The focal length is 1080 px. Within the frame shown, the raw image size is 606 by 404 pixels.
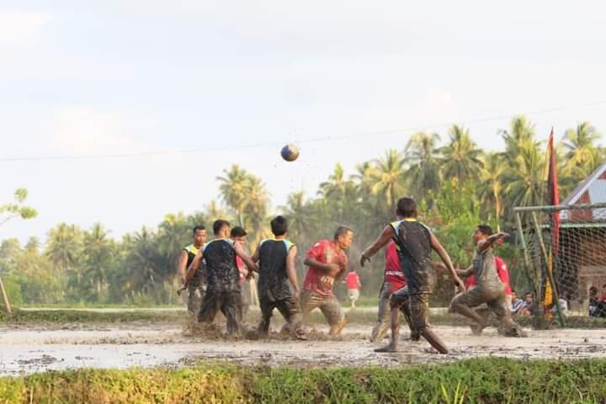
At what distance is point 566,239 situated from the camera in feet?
113

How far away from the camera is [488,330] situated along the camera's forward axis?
18.2m

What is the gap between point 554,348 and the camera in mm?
12852

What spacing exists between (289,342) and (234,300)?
1.25m

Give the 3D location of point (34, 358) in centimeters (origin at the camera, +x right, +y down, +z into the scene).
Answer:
(-281, 163, 1131)

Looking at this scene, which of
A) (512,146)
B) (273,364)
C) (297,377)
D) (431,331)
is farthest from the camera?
(512,146)

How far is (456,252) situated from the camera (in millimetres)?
47531

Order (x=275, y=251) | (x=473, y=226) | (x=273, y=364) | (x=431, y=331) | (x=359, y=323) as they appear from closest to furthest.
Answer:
(x=273, y=364) → (x=431, y=331) → (x=275, y=251) → (x=359, y=323) → (x=473, y=226)

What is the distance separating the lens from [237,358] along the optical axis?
10.5 meters

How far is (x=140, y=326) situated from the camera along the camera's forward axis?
75.4 feet

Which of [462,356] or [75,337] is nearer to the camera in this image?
[462,356]

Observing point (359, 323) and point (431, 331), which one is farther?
point (359, 323)

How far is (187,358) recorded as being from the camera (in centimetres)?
1049

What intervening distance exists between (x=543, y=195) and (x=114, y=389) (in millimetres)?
69252

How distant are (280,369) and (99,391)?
143 centimetres

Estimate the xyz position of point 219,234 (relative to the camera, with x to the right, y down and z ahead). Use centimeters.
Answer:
(-119, 46, 1537)

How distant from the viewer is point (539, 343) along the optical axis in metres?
13.9

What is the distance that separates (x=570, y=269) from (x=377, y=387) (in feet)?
91.2

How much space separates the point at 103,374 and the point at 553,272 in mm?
14716

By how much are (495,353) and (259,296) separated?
4035mm

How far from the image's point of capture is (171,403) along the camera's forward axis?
7.27 metres

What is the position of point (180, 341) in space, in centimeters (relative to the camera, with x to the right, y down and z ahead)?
(-166, 189, 1470)

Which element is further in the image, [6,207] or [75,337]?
[6,207]
